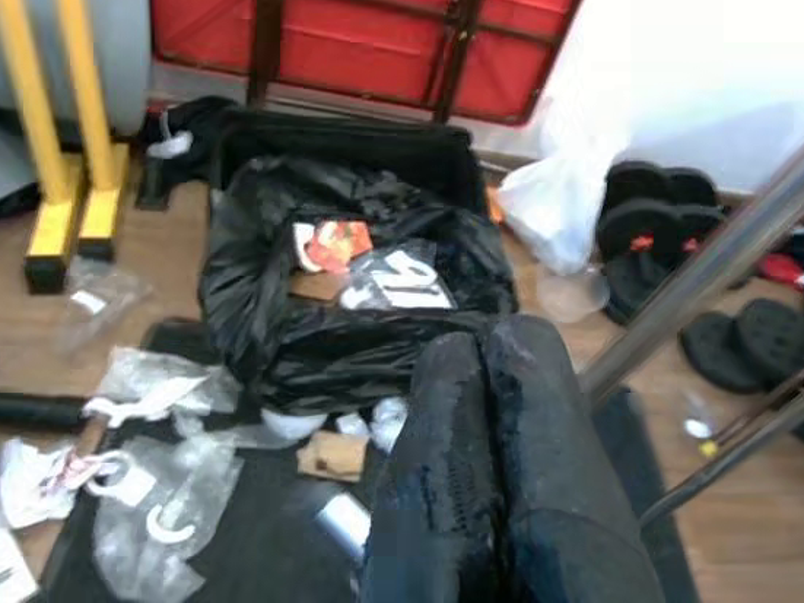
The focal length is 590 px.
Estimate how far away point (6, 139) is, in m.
0.950
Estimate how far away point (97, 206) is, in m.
1.014
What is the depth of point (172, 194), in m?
1.136
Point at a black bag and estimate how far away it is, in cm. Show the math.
Location: (302, 355)
Opposite edges: (202, 305), (501, 244)
Size in the image = √((501 − 202)² + (305 − 244)²) = 305 px
Physical size ≈ 46.8 cm
Depth = focal length × physical size ÷ size in the image = 590 × 46.8 ÷ 305 = 90.5 cm
